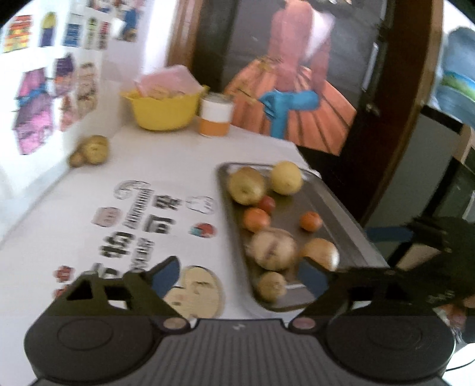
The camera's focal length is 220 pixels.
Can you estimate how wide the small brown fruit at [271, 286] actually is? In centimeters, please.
Roughly 3.1 cm.
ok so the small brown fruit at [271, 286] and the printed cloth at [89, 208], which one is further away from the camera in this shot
My answer is the printed cloth.
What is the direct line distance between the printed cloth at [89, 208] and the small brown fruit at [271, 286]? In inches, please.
My estimate is 9.8 in.
